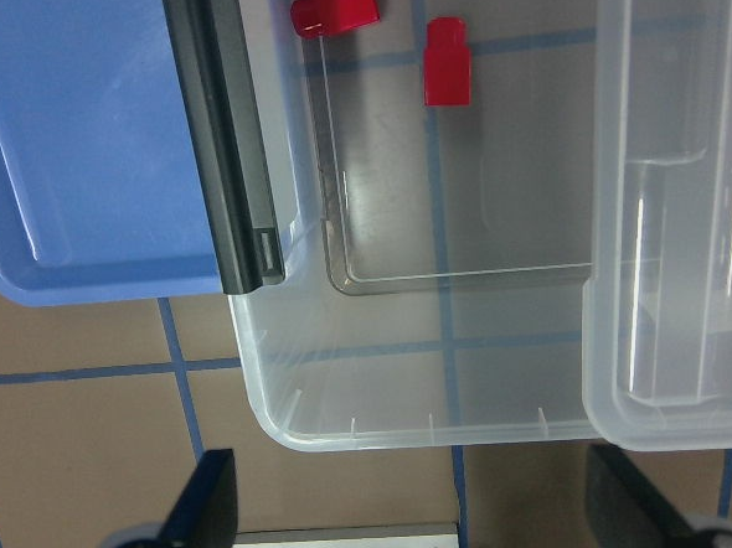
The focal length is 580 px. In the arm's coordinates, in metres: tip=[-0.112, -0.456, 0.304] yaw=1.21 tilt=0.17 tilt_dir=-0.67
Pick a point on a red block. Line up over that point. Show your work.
Red block: at (447, 57)
Spot straight below the gripper: (401, 218)
Gap right in the picture: about 0.030 m
Gap up in the picture: about 0.118 m
Picture right, in the arm's axes = (cos(yaw), sin(yaw)) = (cos(1.21), sin(1.21)) = (0.353, 0.936)
Picture up, in the arm's axes = (-sin(yaw), cos(yaw)) = (-0.936, 0.353)
Move = gap right * picture right + gap up * picture up = 0.030 * (0.353, 0.936) + 0.118 * (-0.936, 0.353) = (-0.100, 0.070) m
Goal = tip + move = (-0.112, -0.456) + (-0.100, 0.070) = (-0.212, -0.386) m
Length of the move = sqrt((-0.100)^2 + 0.070^2) = 0.122 m
Lined up before moving (within 0.02 m)? 0.122 >= 0.02, so no
